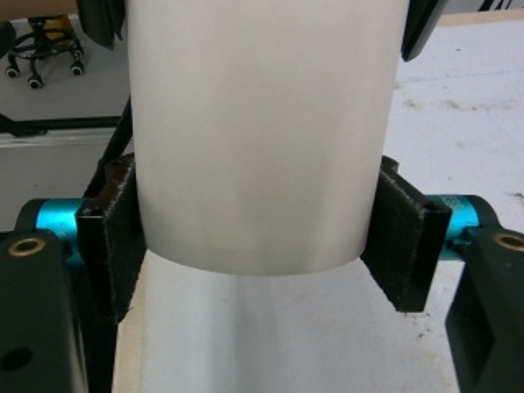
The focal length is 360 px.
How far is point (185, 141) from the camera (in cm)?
7.5
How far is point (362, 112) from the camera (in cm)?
7.4
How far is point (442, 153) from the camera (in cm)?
28.5
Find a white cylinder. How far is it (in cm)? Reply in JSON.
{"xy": [264, 74], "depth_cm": 6.7}
